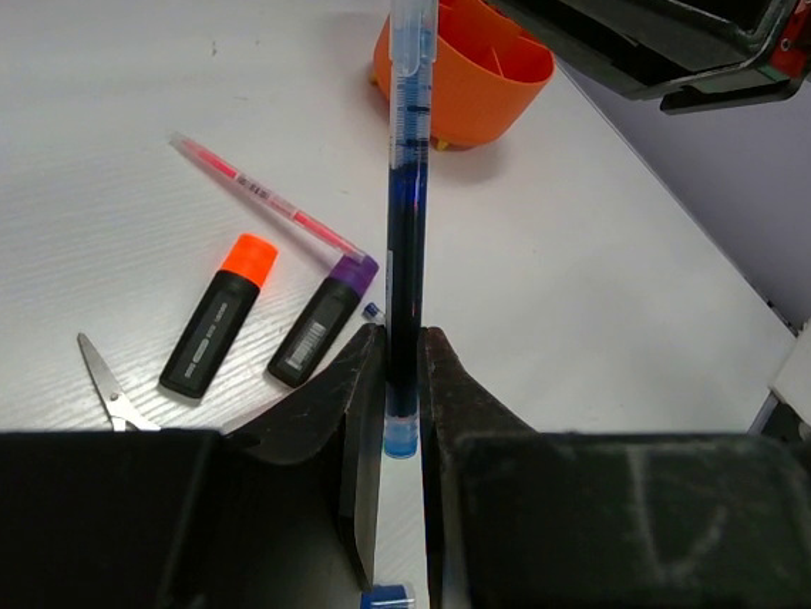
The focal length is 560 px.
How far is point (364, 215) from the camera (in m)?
0.42
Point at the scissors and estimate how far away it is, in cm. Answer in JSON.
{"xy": [127, 417], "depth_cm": 26.8}
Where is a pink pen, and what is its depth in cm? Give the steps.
Pixel: (181, 143)
Edge pixels: (171, 136), (363, 257)
Span in pixels = √((363 − 171)² + (257 − 136)²) = 227 px
Actual span ≈ 15.4 cm
Distance = focal length × actual span ÷ span in pixels = 560 × 15.4 ÷ 227 = 38.0 cm
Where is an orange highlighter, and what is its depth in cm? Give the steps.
Pixel: (222, 310)
Edge pixels: (198, 305), (240, 327)
Span in pixels = √((240 − 198)² + (327 − 305)²) = 47 px
Actual span ≈ 2.5 cm
Distance = focal length × actual span ÷ span in pixels = 560 × 2.5 ÷ 47 = 29.8 cm
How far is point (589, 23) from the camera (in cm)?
14.0
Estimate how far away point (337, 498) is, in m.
0.07
